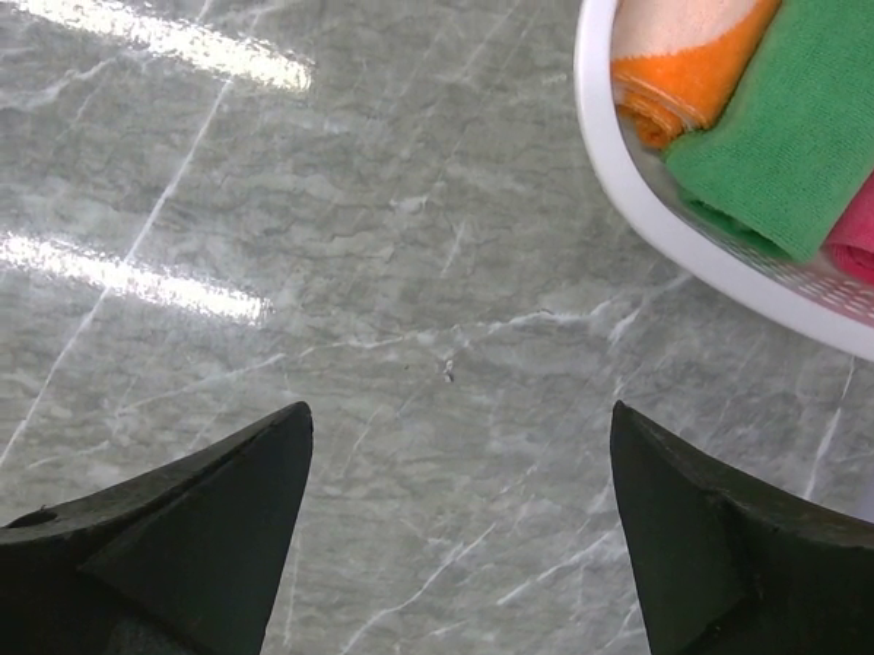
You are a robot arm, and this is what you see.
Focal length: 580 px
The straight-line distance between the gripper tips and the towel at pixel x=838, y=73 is 18.4 centimeters.
